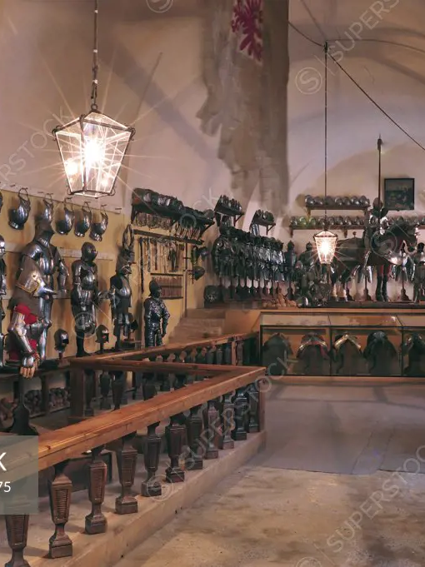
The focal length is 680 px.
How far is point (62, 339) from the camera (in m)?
7.164
